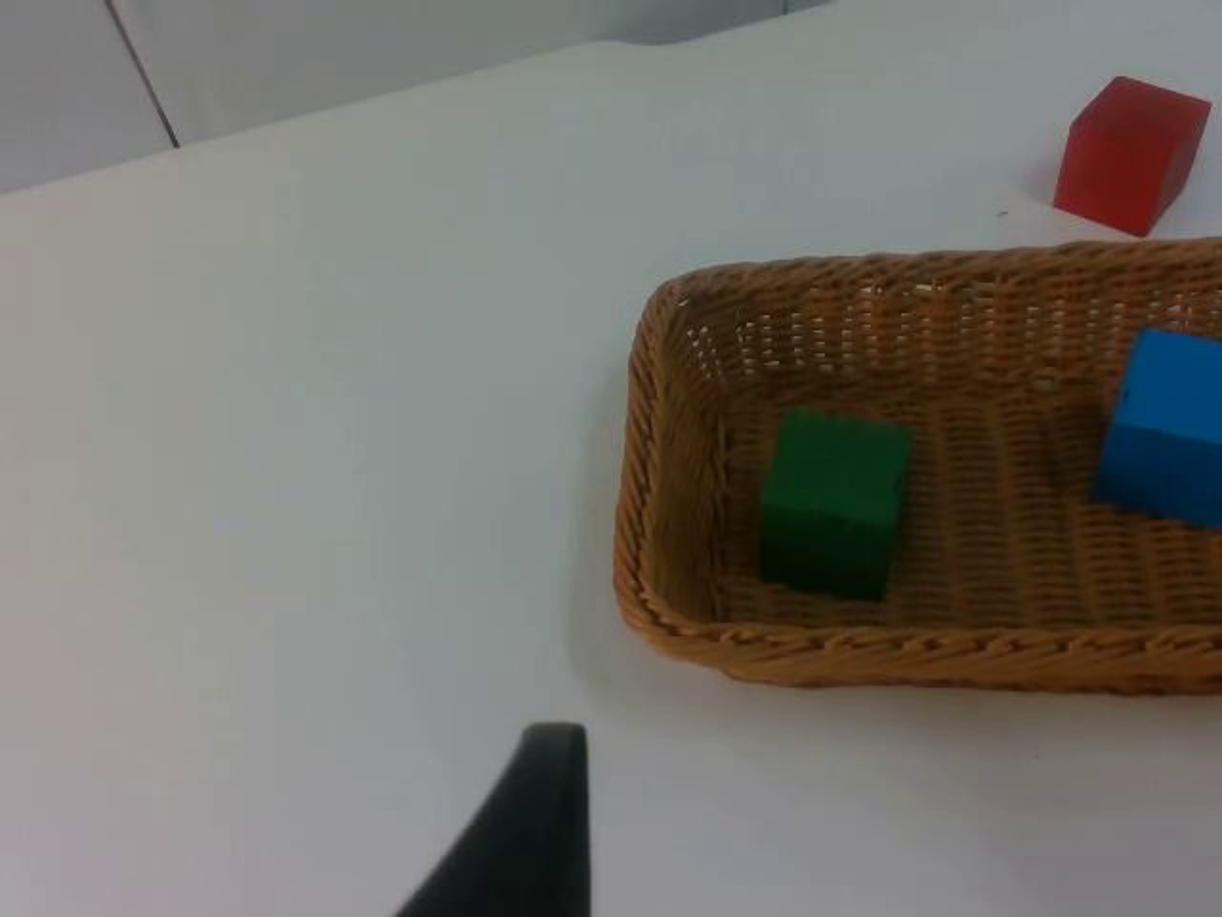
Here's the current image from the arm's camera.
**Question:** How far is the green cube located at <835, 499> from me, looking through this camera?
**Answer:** 41.9 centimeters

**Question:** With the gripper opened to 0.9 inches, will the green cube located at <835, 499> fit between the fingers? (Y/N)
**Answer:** N

